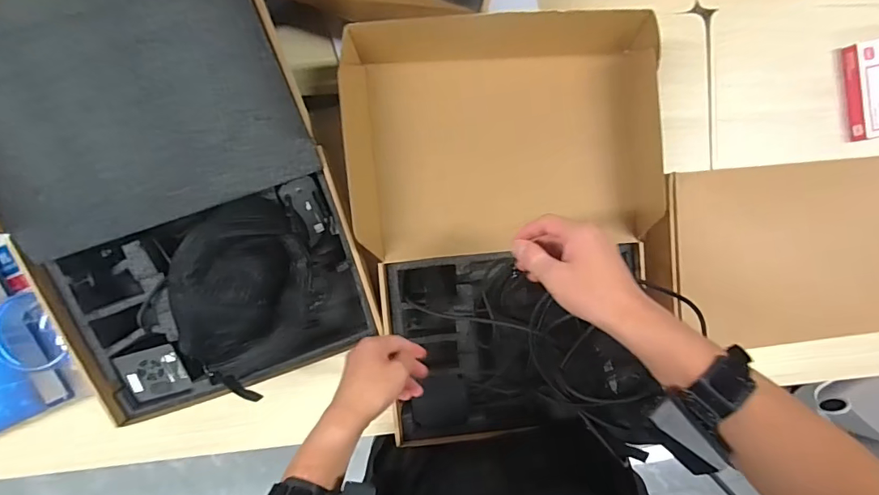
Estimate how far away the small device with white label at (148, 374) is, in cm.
61.0
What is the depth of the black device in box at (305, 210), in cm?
60.6
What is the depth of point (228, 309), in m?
0.528
